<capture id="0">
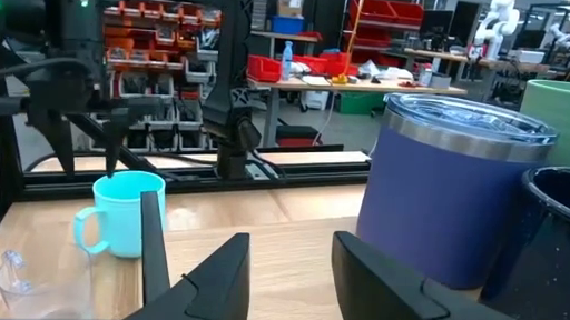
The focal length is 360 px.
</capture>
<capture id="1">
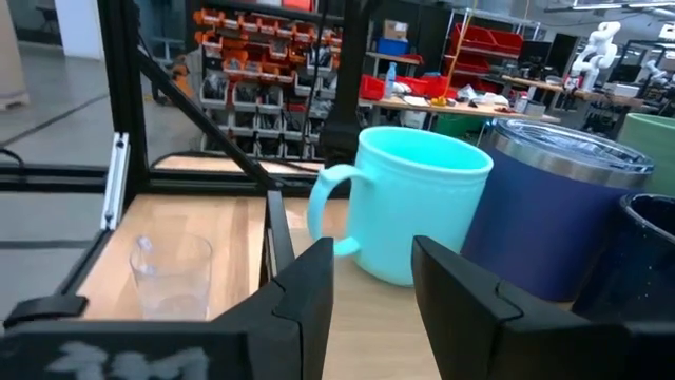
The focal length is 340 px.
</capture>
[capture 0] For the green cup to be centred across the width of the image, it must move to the left.
